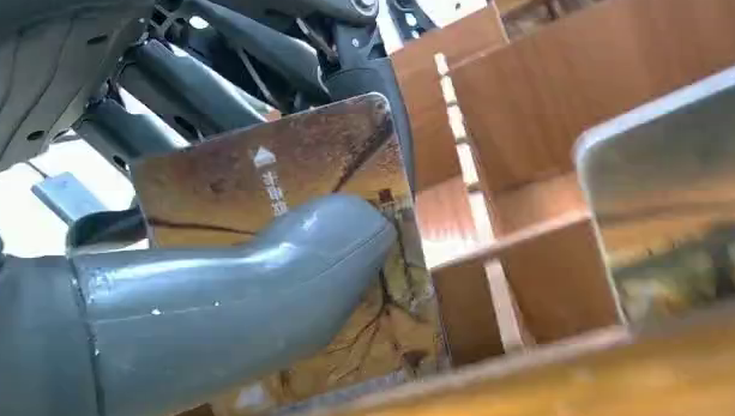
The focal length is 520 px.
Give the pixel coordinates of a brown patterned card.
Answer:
(308,181)

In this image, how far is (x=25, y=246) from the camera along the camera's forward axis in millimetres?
553

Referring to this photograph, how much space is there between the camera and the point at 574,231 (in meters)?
0.146

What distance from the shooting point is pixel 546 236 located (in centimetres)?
14.7

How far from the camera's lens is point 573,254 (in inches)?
5.84
